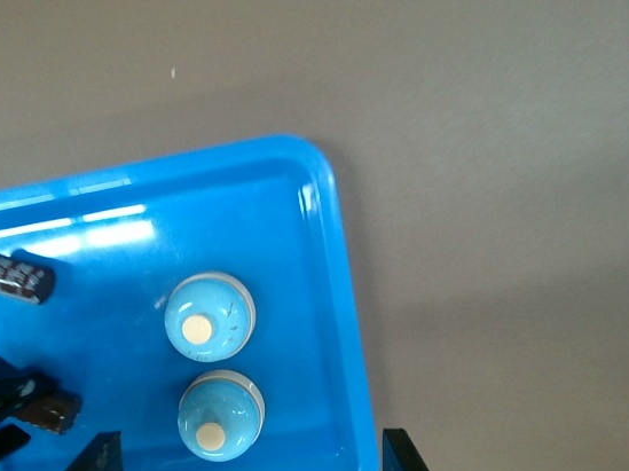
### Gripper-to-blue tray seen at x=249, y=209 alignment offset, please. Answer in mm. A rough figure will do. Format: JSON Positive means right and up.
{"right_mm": -10, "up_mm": 90}

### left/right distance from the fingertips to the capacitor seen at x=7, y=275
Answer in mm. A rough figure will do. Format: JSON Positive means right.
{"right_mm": -184}

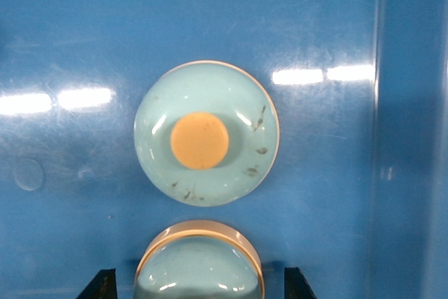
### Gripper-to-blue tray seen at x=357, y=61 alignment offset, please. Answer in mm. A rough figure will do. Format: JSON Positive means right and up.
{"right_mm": 74, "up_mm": 111}

